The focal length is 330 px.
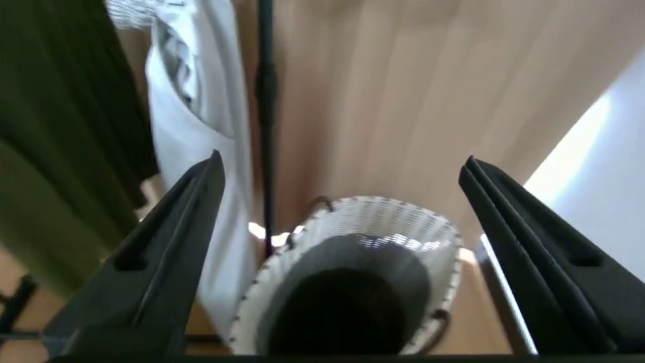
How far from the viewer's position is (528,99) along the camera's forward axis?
0.801 meters

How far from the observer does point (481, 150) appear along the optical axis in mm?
909

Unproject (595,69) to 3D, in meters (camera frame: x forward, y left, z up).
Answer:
(0.737, -0.630, 0.262)

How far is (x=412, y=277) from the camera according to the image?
32.81 inches

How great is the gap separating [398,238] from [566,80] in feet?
1.780

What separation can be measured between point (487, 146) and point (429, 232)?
0.326m

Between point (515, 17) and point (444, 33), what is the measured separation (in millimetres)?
143

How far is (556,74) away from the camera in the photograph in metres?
0.750

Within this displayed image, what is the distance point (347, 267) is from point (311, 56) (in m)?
0.557

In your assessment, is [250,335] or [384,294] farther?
[384,294]

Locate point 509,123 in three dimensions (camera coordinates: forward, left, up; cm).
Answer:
(84.4, -49.4, 15.6)

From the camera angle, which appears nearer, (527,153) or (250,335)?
(250,335)

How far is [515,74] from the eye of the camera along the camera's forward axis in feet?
2.490

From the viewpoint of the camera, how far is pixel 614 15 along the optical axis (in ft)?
2.151

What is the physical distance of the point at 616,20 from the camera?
2.169ft

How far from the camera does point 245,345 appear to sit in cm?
60.3

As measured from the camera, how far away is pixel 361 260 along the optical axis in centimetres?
89.0

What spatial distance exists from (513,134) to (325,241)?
572 millimetres

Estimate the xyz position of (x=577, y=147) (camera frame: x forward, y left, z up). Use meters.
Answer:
(0.833, -0.667, 0.093)

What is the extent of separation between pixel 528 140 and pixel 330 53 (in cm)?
58.9

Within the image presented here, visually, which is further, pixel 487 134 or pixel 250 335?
pixel 487 134
